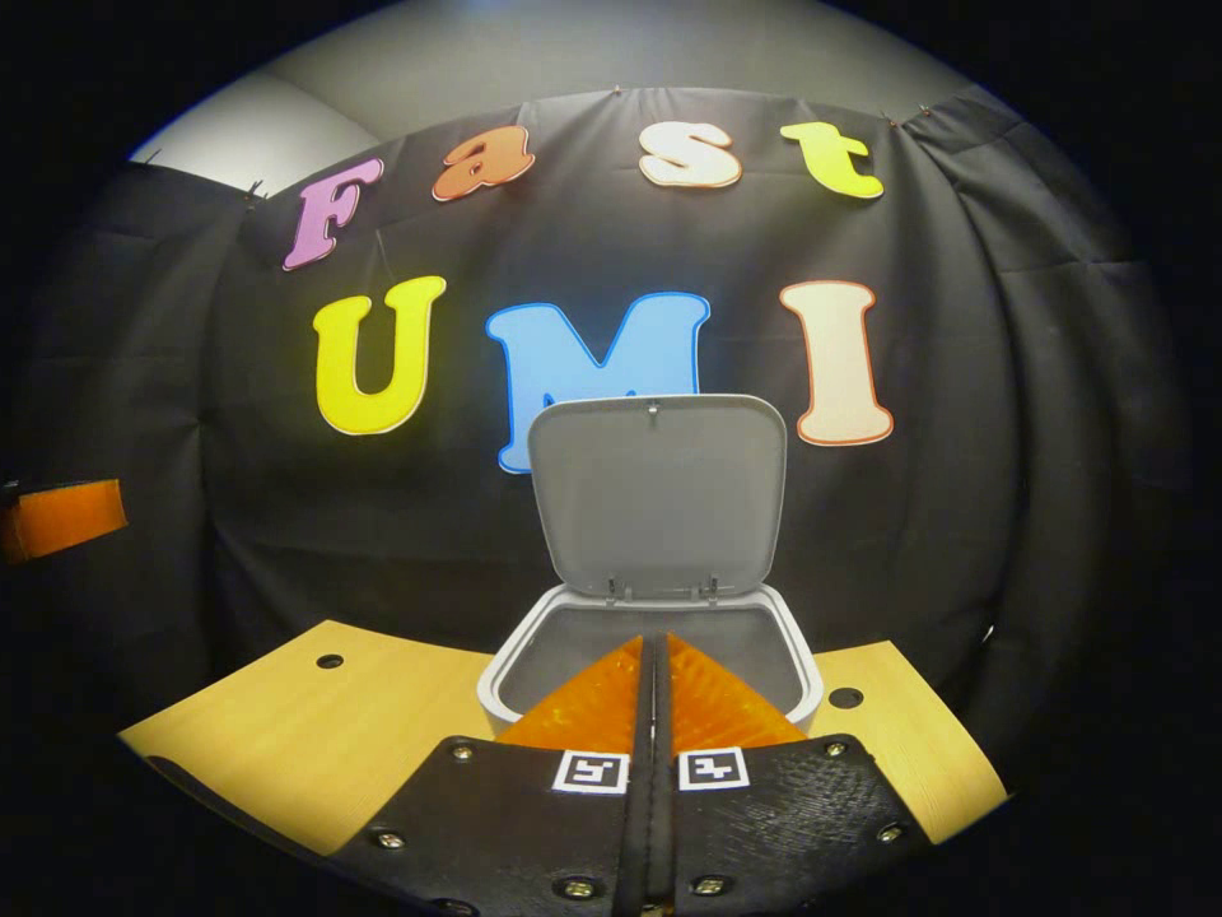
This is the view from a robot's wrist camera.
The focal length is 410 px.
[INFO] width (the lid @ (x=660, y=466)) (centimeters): 21
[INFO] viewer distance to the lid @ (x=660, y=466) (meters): 0.32
